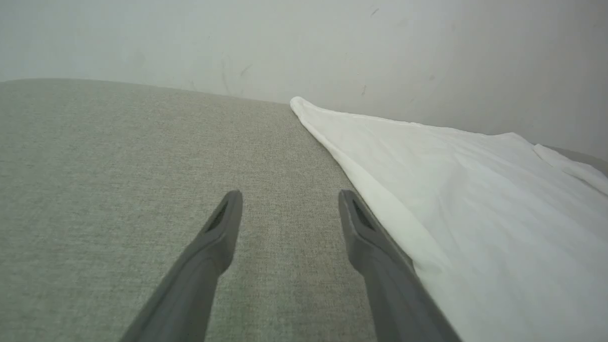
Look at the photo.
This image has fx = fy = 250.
How far into the scene is the garment at column 482, row 213, counting from the camera? Answer in cm.

19.3 cm, roughly.

Distance to the pale wall at column 301, row 33 exceeds distance to the spot at column 190, row 227 by how much? Answer in cm.

Close to 25.5 cm.

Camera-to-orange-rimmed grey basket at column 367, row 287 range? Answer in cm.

I don't see any orange-rimmed grey basket in this image.

